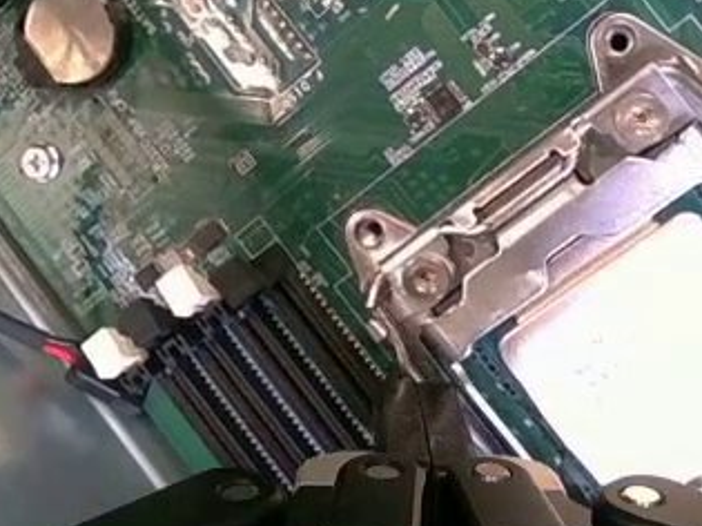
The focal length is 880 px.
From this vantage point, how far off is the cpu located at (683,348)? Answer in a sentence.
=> The depth of the cpu located at (683,348) is 15.0 cm.
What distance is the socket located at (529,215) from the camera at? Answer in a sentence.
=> The socket located at (529,215) lies at roughly 15.3 cm from the camera.
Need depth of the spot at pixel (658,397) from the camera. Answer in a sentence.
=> The distance between the camera and the spot at pixel (658,397) comes out to 15.3 cm.
